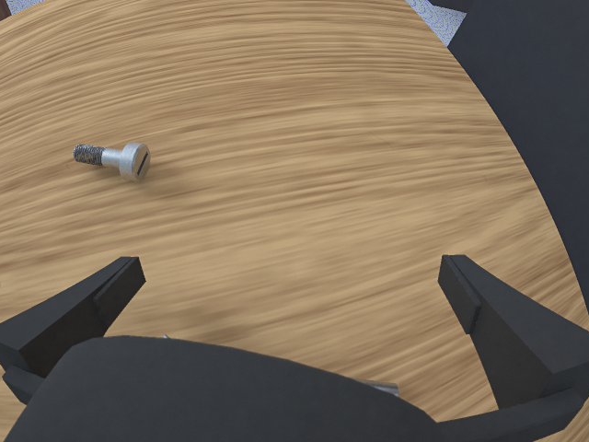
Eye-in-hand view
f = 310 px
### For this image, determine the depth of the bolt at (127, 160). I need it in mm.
about 130 millimetres

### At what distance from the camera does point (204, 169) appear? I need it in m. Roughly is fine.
about 0.15 metres

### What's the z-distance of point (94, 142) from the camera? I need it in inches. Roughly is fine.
about 6 inches

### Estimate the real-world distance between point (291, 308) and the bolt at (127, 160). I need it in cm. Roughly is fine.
about 10 centimetres

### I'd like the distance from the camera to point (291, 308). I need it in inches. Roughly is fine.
about 5 inches

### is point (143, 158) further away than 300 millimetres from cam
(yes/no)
no

